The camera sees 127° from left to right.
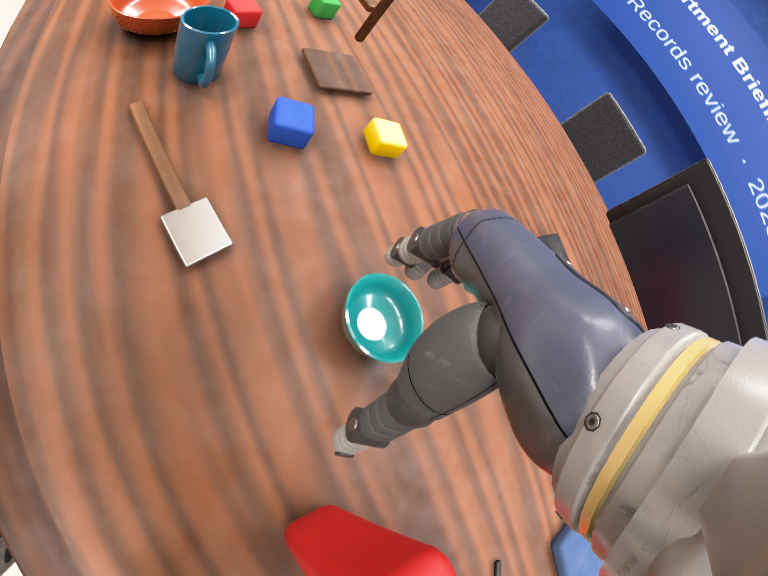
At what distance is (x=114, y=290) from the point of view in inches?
9.08

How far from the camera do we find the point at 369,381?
33.9 cm

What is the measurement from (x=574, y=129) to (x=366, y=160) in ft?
6.438

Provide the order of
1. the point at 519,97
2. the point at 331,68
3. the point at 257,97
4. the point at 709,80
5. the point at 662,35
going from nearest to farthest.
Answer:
the point at 257,97 → the point at 331,68 → the point at 519,97 → the point at 709,80 → the point at 662,35

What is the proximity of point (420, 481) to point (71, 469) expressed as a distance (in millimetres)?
332

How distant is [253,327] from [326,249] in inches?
4.62

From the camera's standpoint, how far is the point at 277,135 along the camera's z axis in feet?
1.166

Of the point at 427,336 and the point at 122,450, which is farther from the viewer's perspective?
the point at 122,450

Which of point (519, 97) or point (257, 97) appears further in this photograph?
point (519, 97)

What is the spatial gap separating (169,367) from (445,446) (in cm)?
29.6

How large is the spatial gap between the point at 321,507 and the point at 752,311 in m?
0.708

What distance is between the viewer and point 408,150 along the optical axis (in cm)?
50.3

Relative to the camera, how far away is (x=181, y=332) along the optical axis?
0.255 m

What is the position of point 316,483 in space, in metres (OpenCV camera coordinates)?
(-0.061, 0.175, 0.273)

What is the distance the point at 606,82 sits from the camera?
245.0 centimetres

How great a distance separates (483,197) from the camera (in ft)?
1.886

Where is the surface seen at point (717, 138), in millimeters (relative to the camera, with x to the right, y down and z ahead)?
(2578, -1156, 1604)

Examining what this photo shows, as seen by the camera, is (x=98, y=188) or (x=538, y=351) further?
(x=98, y=188)

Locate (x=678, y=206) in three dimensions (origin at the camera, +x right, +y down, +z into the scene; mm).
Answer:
(506, -140, 433)

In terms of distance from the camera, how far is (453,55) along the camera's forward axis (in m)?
0.785

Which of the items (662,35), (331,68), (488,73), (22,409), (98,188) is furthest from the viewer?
(662,35)

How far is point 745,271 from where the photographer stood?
0.356 metres

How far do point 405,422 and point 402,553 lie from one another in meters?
0.105
